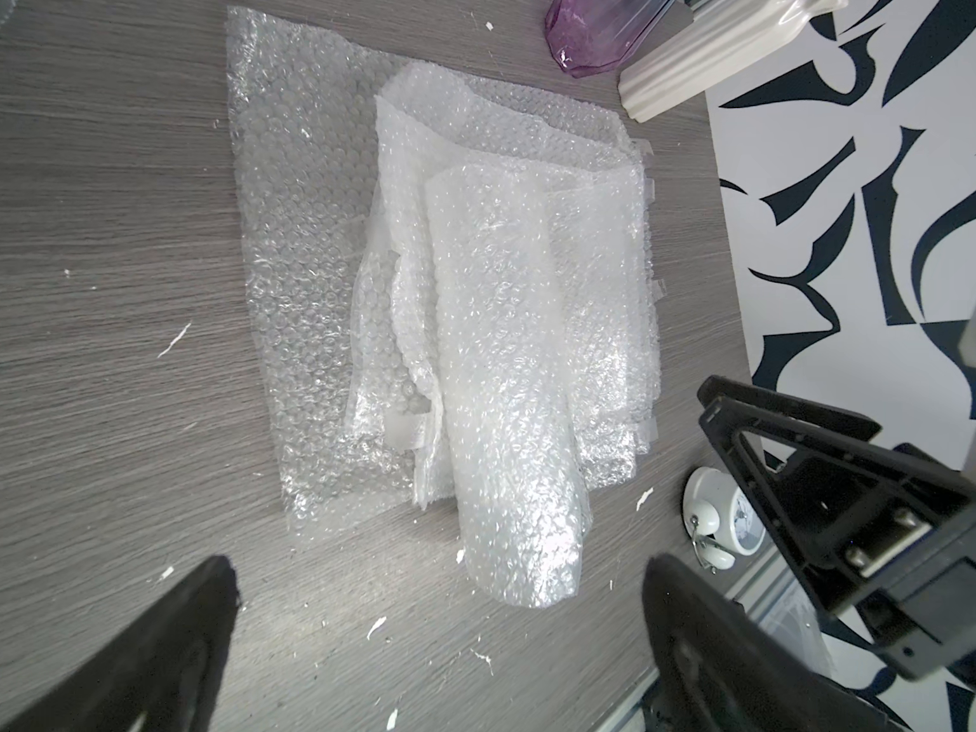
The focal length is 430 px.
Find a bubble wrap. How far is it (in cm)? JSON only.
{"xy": [520, 489], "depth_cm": 27.3}
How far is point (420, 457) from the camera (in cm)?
30.1
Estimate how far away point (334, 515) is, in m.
0.269
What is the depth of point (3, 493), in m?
0.197
